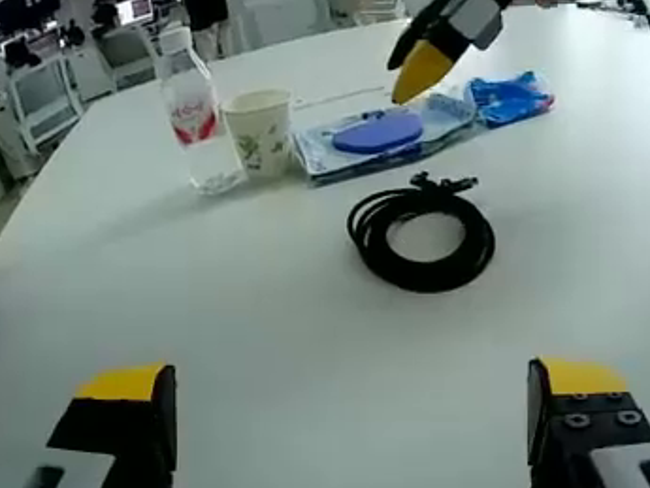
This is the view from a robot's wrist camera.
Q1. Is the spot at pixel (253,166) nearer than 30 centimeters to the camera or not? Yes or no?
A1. no

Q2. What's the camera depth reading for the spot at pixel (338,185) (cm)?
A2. Along the camera's viewing axis, the spot at pixel (338,185) is 39 centimeters out.

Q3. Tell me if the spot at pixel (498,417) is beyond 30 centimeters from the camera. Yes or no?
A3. no

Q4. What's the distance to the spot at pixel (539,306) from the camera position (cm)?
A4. The distance between the camera and the spot at pixel (539,306) comes out to 23 centimeters.

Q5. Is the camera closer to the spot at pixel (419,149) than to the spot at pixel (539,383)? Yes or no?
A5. no

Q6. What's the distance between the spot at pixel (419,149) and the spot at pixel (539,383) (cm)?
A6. The spot at pixel (419,149) and the spot at pixel (539,383) are 34 centimeters apart.

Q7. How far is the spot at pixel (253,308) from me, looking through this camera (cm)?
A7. The spot at pixel (253,308) sits 28 centimeters from the camera.

